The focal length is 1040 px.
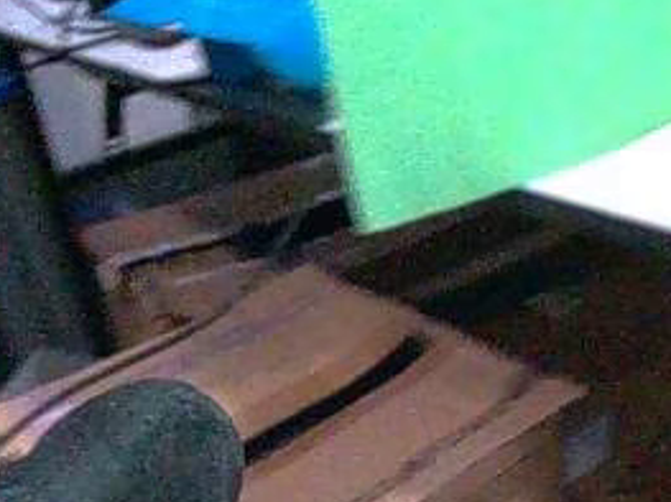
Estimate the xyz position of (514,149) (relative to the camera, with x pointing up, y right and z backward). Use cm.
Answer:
(5.3, 9.4, -54.4)

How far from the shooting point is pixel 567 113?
553mm

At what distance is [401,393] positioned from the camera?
696 millimetres

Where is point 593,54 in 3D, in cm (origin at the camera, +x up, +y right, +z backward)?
(10.3, 13.6, -55.0)

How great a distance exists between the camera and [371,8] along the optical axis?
48.9 cm

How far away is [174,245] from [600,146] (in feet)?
2.681

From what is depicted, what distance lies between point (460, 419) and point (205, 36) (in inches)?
12.17

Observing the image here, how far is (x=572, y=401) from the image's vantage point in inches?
26.00

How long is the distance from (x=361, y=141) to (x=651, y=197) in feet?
0.476

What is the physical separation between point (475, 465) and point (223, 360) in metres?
0.227

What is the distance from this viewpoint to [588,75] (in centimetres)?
55.2

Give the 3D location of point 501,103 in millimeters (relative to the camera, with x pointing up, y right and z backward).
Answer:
(74, 85, -533)

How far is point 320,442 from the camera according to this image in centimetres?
66.6

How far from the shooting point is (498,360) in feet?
2.330

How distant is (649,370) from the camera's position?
1.011m

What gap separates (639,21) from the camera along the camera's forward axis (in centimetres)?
55.8

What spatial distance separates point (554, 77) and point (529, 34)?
0.029m
